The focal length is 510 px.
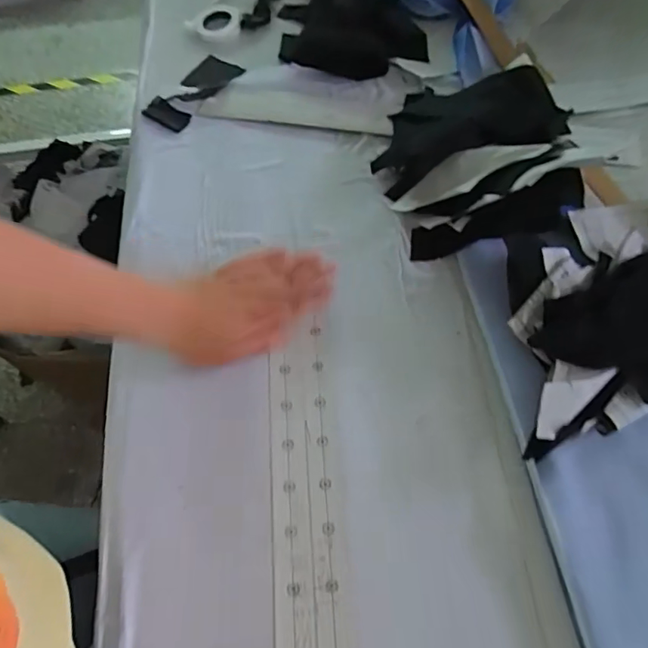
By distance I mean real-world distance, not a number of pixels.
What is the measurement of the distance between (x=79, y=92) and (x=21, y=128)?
0.847 feet

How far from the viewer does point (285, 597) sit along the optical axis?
37.7 cm

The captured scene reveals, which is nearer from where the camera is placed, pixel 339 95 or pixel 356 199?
pixel 356 199

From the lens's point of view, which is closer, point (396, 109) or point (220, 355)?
point (220, 355)

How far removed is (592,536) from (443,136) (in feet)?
1.208

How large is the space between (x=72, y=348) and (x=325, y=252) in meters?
0.743

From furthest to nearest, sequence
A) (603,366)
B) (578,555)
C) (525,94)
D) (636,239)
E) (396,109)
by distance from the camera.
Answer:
(396,109), (525,94), (636,239), (603,366), (578,555)

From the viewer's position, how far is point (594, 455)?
0.380 metres

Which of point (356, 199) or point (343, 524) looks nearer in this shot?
point (343, 524)

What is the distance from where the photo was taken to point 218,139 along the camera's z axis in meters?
0.580

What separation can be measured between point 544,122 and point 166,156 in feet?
1.300

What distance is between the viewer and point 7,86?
78.26 inches

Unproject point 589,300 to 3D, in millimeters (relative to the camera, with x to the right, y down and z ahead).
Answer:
(209, -19, 398)

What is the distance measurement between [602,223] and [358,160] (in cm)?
25.2

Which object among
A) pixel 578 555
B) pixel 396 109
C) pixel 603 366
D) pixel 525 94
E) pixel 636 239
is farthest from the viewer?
pixel 396 109

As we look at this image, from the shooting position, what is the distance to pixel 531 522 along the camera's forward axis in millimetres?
372

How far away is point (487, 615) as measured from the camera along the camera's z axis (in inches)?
13.73

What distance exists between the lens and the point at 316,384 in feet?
1.468

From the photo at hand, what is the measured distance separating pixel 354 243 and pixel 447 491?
0.243 meters

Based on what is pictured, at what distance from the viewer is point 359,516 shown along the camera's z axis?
0.399m

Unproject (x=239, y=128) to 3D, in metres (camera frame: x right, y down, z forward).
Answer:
(-0.099, -0.228, 0.587)

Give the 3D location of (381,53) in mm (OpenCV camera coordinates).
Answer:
(69, -322, 601)

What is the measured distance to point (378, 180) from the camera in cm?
53.9
